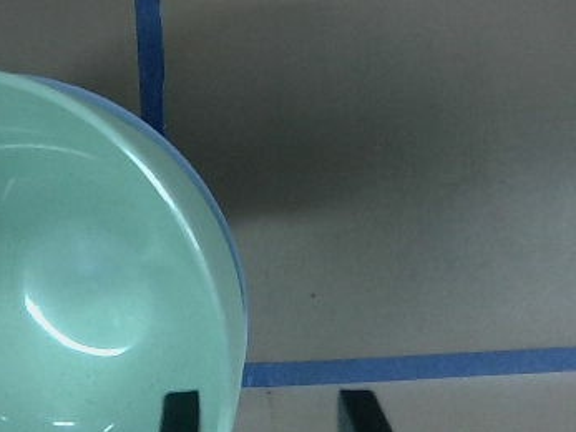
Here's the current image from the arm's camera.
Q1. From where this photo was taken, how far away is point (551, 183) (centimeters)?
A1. 32.2 cm.

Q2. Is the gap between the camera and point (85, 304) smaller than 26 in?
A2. Yes.

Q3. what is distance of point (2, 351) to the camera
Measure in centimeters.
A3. 25.4 cm.

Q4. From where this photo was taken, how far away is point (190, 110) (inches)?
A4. 11.8 in.

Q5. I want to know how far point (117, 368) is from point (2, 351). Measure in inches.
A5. 1.5 in.

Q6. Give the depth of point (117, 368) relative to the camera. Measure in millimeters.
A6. 269 mm.

